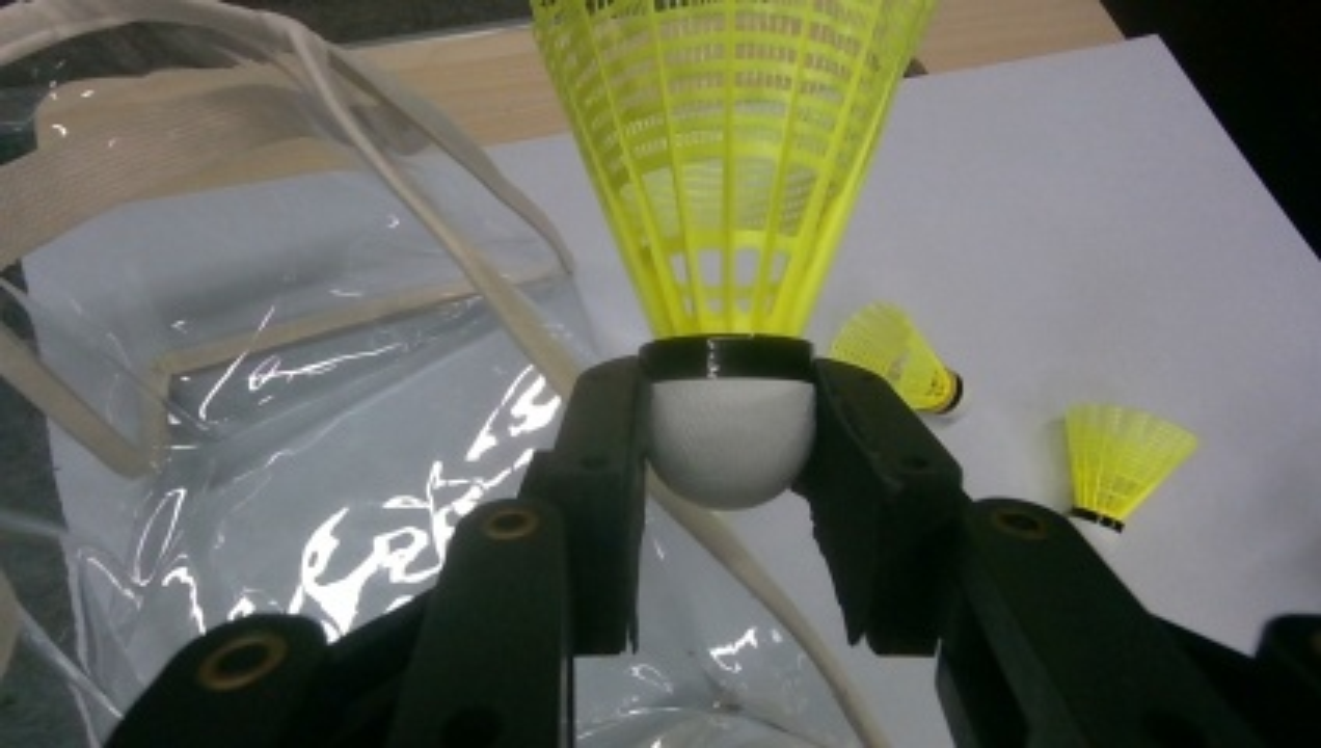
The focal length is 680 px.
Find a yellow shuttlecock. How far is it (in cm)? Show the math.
Position in the image: (877, 344)
Edge pixels: (849, 321), (961, 393)
Size in pixels = sqrt((961 - 849)**2 + (393 - 321)**2) = 133 px
Actual size ~ 7.3 cm
Depth = focal length * actual size / size in pixels = 680 * 7.3 / 133 = 37.3 cm
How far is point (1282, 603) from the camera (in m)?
0.40
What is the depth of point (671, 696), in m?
0.31
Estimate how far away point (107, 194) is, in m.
0.24
